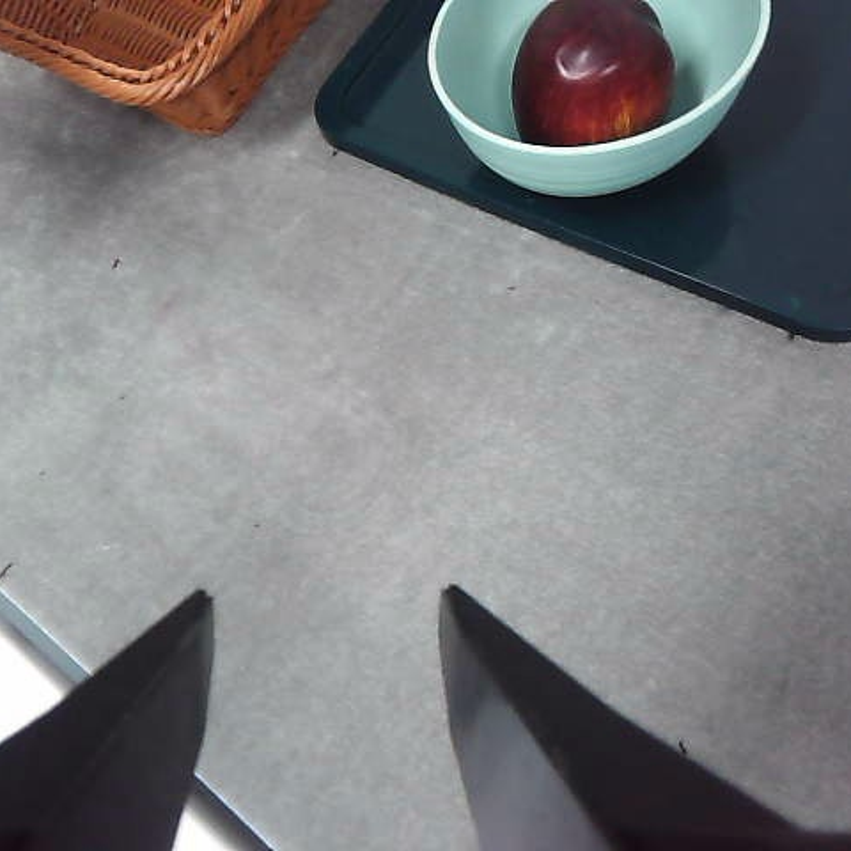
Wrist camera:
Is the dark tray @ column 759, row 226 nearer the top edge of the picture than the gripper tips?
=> Yes.
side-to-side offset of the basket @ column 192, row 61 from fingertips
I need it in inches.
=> 2.3 in to the left, more or less.
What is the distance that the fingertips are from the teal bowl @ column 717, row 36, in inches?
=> Around 11.7 in to the teal bowl @ column 717, row 36.
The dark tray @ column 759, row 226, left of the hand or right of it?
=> Looks like right.
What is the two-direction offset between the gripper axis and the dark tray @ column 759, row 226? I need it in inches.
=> Go 6.6 in to the right and 1.2 in up.
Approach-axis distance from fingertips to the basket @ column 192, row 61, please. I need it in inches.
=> Around 11.1 in forward.
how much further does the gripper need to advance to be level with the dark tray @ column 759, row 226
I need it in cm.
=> Looks like 20.9 cm.
